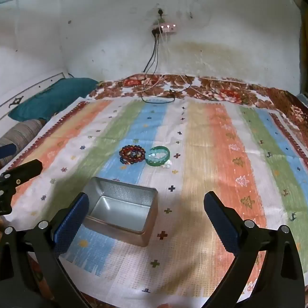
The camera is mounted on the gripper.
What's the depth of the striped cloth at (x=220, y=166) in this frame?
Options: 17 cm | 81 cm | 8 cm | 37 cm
37 cm
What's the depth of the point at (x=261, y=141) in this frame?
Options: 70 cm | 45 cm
45 cm
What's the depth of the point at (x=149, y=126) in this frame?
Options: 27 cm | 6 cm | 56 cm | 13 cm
56 cm
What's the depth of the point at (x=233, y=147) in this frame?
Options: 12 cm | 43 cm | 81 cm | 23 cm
43 cm
